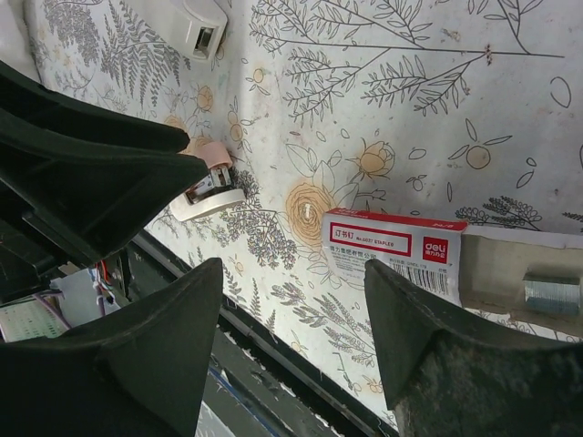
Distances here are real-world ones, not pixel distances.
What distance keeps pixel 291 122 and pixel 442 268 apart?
0.11 m

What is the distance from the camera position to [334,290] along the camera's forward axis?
216 mm

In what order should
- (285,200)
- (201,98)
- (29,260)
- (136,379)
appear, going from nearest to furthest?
(136,379) → (29,260) → (285,200) → (201,98)

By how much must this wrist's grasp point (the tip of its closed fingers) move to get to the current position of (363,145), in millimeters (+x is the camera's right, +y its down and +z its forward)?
(34, -57, 27)

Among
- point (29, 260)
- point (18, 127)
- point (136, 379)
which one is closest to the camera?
point (136, 379)

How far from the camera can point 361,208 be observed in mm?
187

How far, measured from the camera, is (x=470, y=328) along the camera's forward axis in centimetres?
7.6

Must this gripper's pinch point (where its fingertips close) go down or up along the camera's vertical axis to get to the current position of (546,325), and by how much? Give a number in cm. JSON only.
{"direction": "down", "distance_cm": 2.3}

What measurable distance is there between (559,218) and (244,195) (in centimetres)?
17.9

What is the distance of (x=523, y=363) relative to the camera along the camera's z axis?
1.80 inches

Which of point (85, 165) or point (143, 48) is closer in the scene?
point (85, 165)

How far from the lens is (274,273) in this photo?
25.0 centimetres

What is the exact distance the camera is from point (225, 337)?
0.32m

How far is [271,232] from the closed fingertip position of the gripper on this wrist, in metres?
0.09

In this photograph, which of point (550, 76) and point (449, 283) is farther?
point (449, 283)

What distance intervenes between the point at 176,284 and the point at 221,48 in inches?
6.84

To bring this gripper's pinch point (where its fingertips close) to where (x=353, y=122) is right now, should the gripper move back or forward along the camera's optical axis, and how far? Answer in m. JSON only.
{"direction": "forward", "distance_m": 0.027}

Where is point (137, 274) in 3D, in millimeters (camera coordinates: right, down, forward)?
(-189, 62, 427)

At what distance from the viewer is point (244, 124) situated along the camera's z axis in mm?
230

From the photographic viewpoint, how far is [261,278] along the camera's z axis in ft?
0.86

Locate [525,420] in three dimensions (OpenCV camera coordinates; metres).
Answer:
(0.033, 0.028, 0.051)

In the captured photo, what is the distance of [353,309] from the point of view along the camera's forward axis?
0.21 metres

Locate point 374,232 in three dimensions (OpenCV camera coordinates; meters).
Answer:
(0.036, 0.005, 0.161)

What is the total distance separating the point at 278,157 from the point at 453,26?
0.11 metres

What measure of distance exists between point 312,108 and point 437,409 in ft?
0.51

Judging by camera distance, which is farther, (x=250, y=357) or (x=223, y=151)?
(x=250, y=357)

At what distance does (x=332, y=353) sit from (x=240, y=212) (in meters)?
0.12
